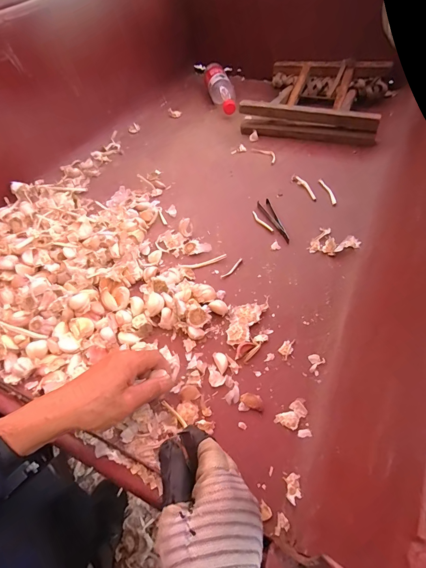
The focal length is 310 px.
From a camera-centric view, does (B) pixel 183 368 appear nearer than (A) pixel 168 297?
Yes

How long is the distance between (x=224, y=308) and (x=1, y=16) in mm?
595

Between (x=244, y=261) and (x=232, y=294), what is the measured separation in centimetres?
6.7

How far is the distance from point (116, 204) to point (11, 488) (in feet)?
1.566

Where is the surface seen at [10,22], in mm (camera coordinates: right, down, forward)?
(-329, -424, 511)

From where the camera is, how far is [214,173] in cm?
67.2

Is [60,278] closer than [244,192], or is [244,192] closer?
[60,278]

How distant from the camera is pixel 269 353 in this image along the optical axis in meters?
0.397

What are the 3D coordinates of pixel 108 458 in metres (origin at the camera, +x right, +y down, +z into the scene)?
(-0.109, 0.181, 0.326)

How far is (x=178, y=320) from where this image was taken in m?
0.425

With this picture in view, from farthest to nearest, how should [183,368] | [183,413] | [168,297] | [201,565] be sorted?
[168,297] → [183,368] → [183,413] → [201,565]

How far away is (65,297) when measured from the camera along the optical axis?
0.441 meters

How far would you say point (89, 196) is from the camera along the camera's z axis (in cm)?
64.8

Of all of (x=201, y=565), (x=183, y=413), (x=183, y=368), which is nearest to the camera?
(x=201, y=565)

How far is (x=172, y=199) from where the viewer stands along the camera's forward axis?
0.624m

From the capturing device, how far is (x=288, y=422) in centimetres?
34.3

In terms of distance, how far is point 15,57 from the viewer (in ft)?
1.766

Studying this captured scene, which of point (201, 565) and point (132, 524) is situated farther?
point (132, 524)

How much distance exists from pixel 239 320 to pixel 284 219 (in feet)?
0.753

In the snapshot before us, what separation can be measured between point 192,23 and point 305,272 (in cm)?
82.9

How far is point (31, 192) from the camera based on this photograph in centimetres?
61.4

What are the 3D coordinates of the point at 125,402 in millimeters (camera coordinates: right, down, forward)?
(-83, 113, 299)

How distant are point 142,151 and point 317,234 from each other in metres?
0.472
